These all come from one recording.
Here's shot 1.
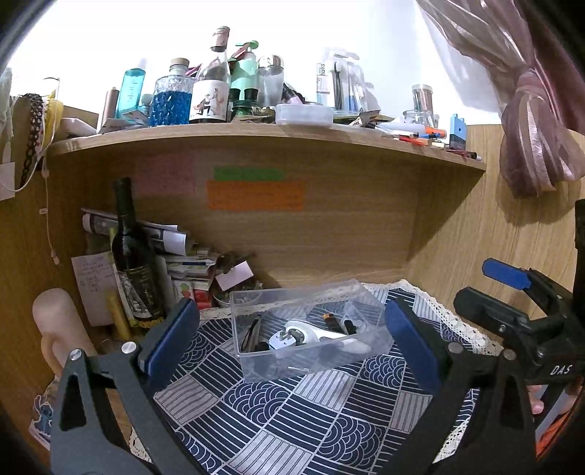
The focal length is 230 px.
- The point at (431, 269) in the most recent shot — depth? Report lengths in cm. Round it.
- Roughly 47 cm.
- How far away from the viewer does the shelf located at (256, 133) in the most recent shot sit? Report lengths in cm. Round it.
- The depth is 22 cm.
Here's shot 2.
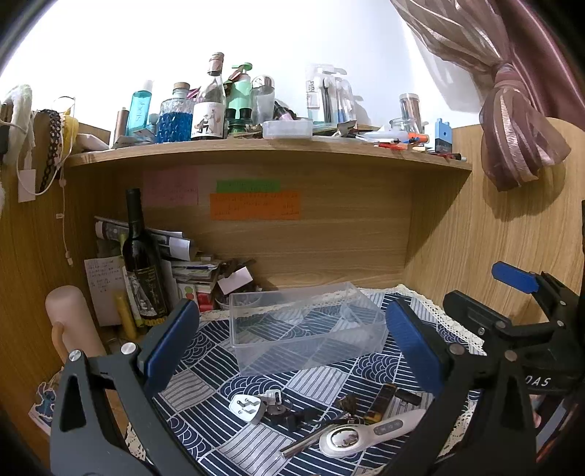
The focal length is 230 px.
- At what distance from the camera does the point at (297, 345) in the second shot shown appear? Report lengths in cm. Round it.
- Approximately 29 cm.
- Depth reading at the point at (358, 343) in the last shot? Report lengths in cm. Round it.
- It's about 32 cm away.
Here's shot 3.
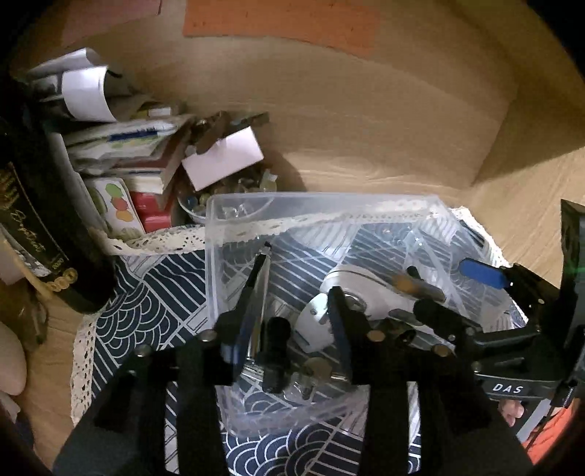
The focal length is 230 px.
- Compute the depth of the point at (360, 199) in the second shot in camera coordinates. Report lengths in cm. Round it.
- Close to 53 cm.
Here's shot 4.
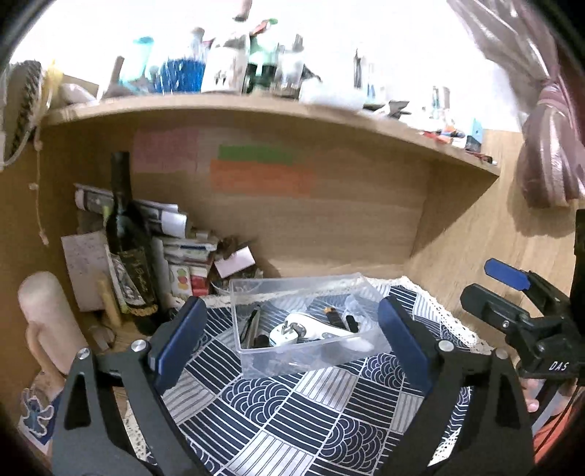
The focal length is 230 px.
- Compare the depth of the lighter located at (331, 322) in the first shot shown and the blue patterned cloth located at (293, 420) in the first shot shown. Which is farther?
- I'd go with the lighter.
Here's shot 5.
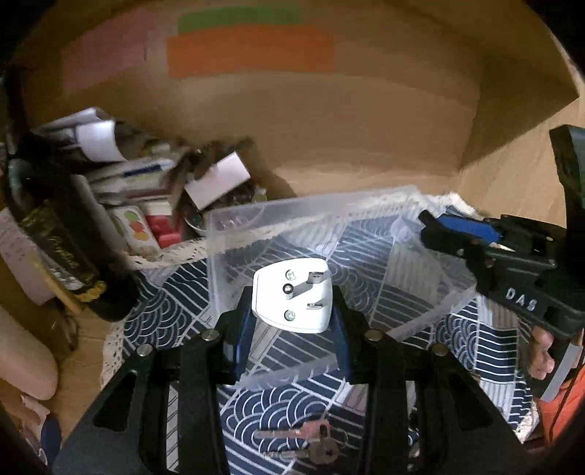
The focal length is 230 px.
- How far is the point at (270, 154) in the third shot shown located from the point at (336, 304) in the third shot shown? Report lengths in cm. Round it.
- Around 21 cm, point to point.
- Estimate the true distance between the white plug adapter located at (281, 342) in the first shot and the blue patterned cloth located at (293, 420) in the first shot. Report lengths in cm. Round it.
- Approximately 13 cm.
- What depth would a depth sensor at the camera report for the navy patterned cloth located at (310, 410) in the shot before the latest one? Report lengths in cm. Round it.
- Approximately 22 cm.
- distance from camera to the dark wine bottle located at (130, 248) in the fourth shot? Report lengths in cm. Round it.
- The depth is 24 cm.
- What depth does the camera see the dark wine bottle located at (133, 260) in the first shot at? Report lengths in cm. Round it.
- It's roughly 26 cm from the lens.
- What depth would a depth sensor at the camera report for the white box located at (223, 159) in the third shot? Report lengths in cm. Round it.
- Looks like 18 cm.
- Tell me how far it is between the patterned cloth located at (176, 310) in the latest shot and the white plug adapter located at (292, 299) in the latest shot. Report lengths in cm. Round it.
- Estimated: 15 cm.
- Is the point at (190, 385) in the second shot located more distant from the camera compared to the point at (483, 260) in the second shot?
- no
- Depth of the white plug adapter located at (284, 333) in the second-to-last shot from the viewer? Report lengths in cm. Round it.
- Approximately 32 cm.
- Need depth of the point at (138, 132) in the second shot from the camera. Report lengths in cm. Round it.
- Approximately 27 cm.
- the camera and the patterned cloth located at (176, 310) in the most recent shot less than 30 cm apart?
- yes
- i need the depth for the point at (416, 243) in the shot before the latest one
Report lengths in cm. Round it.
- The depth is 54 cm.
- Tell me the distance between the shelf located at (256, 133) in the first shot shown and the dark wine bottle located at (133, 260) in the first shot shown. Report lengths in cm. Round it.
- Approximately 24 cm.
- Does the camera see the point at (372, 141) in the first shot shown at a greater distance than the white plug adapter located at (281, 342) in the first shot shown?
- no
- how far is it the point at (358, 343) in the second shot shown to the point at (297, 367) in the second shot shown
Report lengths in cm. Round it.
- That's roughly 10 cm.
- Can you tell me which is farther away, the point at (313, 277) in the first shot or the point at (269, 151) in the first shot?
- I think the point at (313, 277) in the first shot.
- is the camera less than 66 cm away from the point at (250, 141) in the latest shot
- yes
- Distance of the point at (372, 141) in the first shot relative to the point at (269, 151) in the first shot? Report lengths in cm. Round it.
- Looks like 24 cm.
